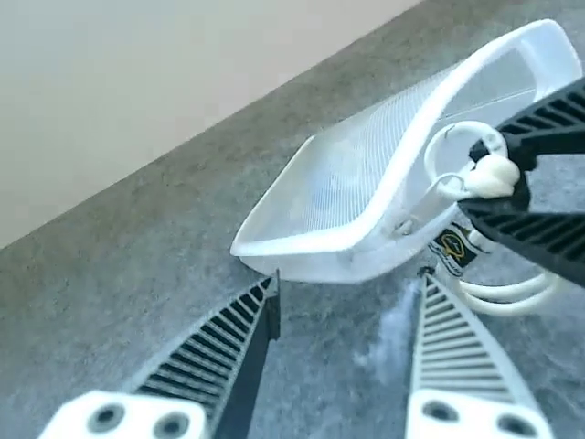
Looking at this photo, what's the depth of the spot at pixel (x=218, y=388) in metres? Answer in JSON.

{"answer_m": 0.084}

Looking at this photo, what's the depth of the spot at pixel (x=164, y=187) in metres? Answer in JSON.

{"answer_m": 0.432}

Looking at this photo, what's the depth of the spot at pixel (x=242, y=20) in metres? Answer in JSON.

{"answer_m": 0.438}

